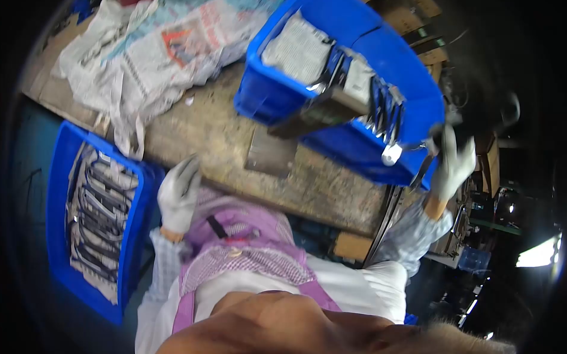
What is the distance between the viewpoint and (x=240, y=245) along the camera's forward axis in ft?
1.025

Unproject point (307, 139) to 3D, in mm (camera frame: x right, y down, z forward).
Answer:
(56, -88, 429)

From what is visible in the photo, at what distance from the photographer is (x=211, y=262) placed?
246mm

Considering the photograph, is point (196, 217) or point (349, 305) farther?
point (196, 217)

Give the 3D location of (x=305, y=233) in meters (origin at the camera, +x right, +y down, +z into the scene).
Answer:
(0.158, 0.407, 1.295)

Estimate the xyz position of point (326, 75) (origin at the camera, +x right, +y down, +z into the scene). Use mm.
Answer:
(95, -231, 368)

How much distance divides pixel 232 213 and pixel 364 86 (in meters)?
0.505

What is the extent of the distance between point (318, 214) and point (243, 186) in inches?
8.12

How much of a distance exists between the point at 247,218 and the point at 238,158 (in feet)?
0.614

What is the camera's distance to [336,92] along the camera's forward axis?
6.42 inches

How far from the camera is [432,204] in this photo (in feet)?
0.752

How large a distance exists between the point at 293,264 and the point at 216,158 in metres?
0.255

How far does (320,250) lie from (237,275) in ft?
3.720

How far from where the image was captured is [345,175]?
493 mm

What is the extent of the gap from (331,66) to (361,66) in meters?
0.159

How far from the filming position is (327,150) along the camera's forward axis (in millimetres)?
452

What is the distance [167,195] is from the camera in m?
0.260

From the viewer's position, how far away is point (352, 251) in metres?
0.845

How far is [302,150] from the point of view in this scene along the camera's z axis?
17.38 inches
